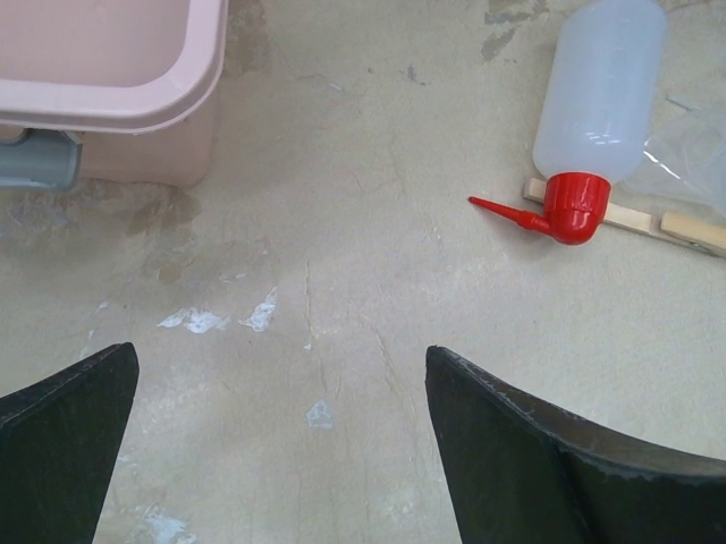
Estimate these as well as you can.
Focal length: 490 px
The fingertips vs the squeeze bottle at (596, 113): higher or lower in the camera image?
lower

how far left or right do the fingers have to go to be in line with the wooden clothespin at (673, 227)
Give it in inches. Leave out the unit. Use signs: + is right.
9.6

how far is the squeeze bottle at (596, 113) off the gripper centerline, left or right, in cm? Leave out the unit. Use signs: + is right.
17.6

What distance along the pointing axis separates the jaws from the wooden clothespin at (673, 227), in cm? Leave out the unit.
14.8

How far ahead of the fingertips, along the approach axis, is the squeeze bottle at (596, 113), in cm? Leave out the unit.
17.5

